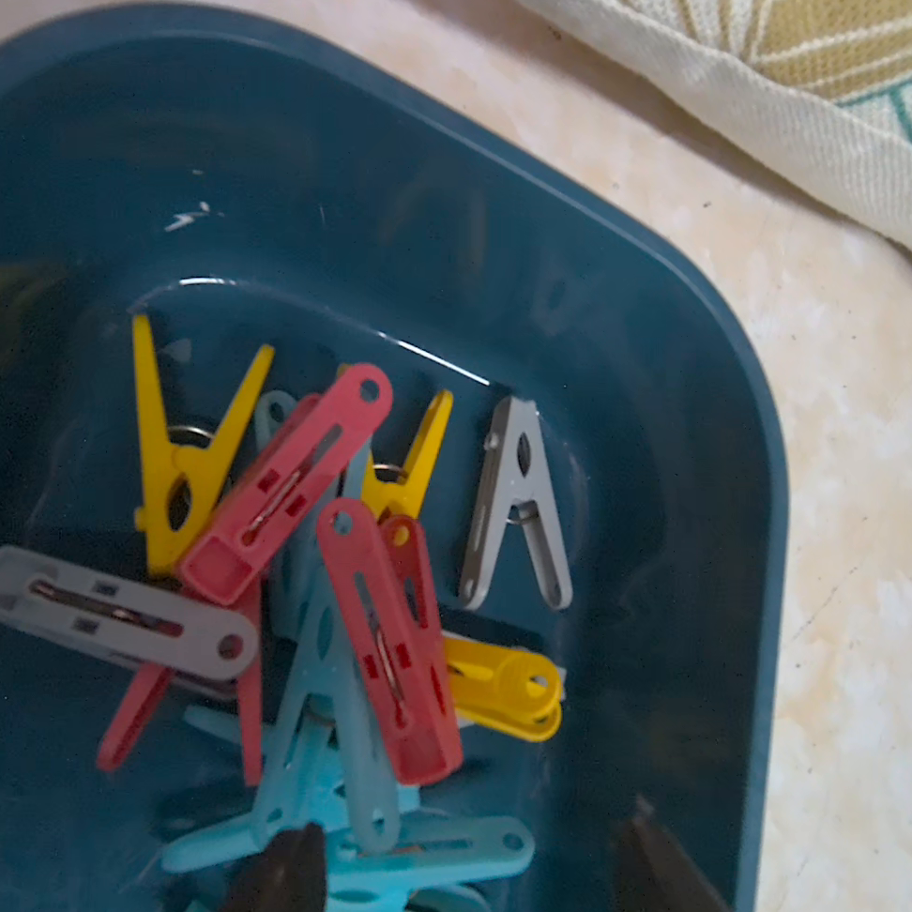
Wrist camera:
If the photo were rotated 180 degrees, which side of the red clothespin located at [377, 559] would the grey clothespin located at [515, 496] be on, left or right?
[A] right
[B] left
B

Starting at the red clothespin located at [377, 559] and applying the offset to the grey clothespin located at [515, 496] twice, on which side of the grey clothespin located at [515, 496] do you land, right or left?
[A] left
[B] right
B

